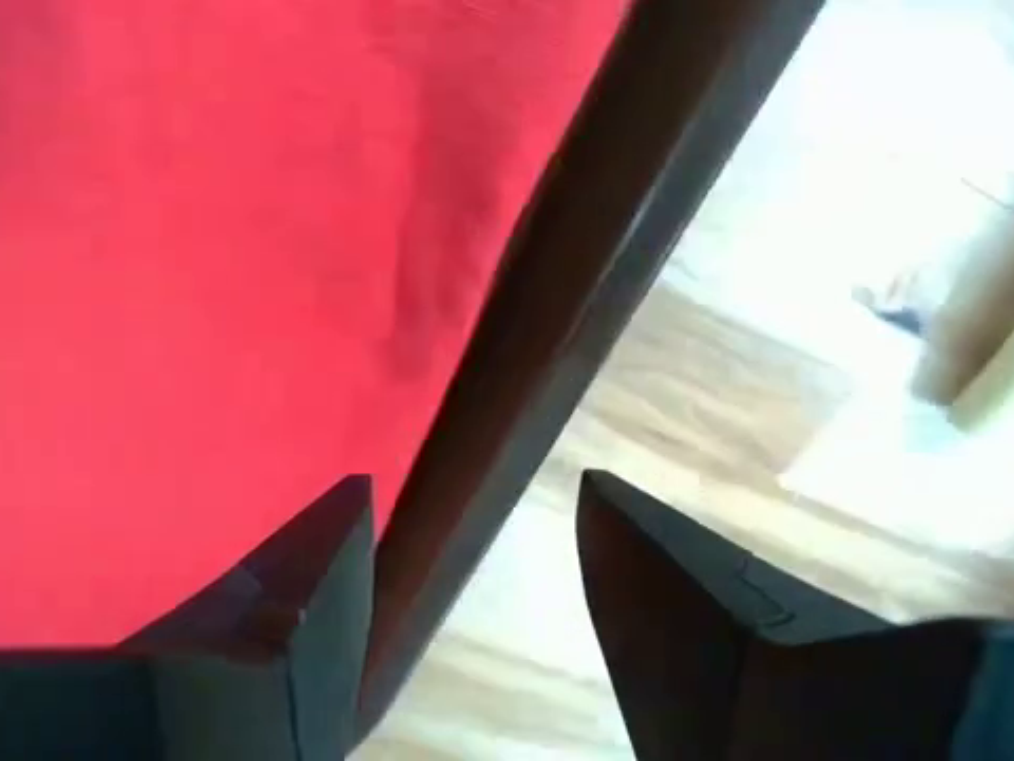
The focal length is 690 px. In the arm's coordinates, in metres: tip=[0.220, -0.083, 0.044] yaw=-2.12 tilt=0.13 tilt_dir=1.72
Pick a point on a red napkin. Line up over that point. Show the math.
Red napkin: at (205, 275)
Going straight down, the gripper lands at: (476, 372)
Error right in the image ≈ -0.057 m
Error up in the image ≈ 0.022 m
Image right, in the arm's axes = (cos(yaw), sin(yaw)) = (cos(-2.12), sin(-2.12)) = (-0.522, -0.853)
Image up, in the arm's axes = (-sin(yaw), cos(yaw)) = (0.853, -0.522)
Move = error right × image right + error up × image up = -0.057 × (-0.522, -0.853) + 0.022 × (0.853, -0.522) = (0.049, 0.037) m
Goal = tip + move = (0.220, -0.083) + (0.049, 0.037) = (0.269, -0.046) m
Distance to move = √(0.049² + 0.037²) = 0.061 m
Lined up to begin with (within 0.02 m)? 0.061 ≥ 0.02, so no
